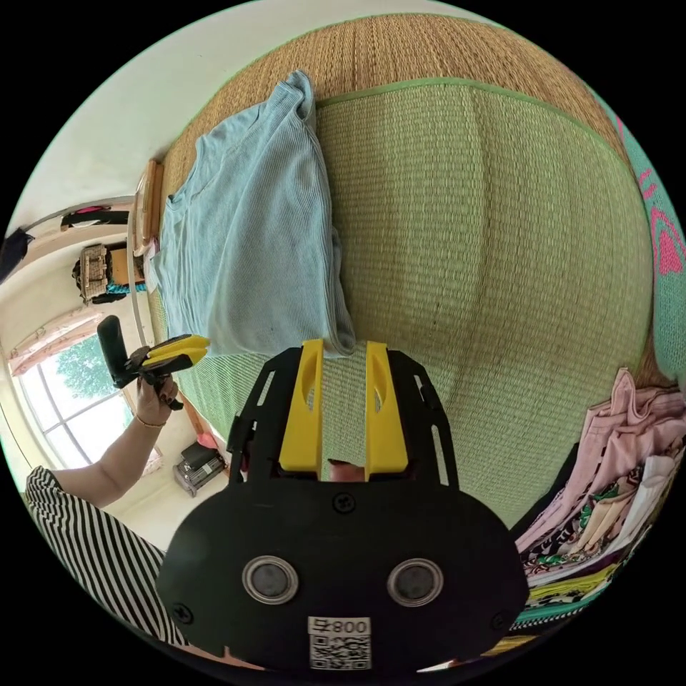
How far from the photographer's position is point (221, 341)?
0.996 ft

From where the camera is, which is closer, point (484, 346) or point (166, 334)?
point (484, 346)

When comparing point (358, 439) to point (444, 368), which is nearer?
point (444, 368)

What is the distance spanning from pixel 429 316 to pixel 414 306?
1.7 centimetres

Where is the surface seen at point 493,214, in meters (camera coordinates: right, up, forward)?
(0.126, 0.115, 0.119)

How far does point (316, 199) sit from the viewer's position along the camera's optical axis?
0.560 feet

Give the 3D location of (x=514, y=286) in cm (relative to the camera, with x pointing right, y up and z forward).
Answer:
(14.7, 5.5, 13.2)

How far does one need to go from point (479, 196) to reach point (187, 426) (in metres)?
4.919

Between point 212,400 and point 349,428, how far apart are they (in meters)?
0.548

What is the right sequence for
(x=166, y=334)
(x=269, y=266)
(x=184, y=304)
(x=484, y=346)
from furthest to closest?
(x=166, y=334) > (x=184, y=304) > (x=269, y=266) > (x=484, y=346)

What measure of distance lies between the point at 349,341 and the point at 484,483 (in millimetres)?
260

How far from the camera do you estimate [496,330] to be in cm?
15.1

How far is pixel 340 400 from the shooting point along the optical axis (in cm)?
26.7

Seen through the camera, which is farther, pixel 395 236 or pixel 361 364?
pixel 361 364

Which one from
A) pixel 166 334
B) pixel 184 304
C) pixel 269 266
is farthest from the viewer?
pixel 166 334

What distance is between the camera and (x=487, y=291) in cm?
14.4

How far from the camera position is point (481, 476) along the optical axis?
191 mm

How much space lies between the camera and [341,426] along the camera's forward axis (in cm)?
28.1

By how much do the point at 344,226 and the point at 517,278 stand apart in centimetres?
17.6

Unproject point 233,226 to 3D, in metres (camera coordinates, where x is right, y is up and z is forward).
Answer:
(-0.158, 0.171, 0.224)

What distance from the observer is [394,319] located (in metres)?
0.196

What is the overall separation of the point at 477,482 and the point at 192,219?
708 millimetres

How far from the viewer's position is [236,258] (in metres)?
0.234
